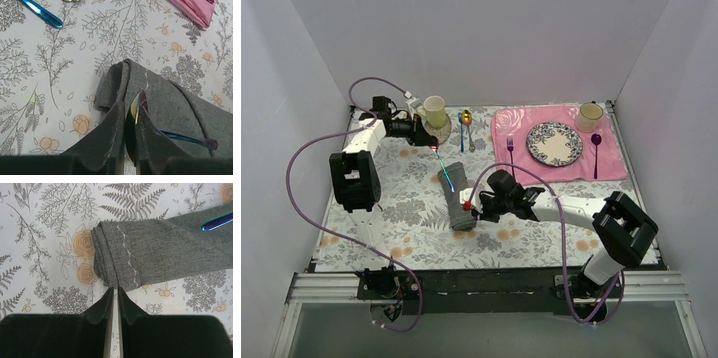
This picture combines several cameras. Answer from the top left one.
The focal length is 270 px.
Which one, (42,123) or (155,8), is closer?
(42,123)

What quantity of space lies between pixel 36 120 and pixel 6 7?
4.36 inches

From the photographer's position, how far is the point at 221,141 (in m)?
0.321

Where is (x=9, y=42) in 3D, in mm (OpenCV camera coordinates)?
(-99, -42, 249)

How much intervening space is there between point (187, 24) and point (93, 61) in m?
0.159

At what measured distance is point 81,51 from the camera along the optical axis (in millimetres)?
282

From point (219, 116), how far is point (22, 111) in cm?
23.1

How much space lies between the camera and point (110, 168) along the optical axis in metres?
0.082

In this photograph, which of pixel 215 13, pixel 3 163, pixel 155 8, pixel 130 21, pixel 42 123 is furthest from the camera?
pixel 215 13

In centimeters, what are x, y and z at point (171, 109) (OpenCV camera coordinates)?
(6.1, 2.5, 29.0)

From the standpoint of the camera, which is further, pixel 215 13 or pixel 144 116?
pixel 215 13

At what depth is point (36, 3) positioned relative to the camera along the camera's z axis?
267 mm

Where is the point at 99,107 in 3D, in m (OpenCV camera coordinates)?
(-0.018, 0.021, 0.280)

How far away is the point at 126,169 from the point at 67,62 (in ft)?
0.423

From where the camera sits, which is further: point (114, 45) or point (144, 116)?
point (114, 45)

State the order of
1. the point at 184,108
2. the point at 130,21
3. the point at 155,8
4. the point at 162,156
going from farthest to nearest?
the point at 155,8, the point at 130,21, the point at 184,108, the point at 162,156

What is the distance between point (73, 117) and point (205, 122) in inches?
6.01

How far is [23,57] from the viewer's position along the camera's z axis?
253 mm

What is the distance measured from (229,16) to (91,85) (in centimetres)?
27.5

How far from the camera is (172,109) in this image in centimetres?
29.0

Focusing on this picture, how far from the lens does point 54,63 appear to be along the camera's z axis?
26.5cm

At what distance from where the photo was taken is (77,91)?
0.893 ft

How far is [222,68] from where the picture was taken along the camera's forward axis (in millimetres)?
384
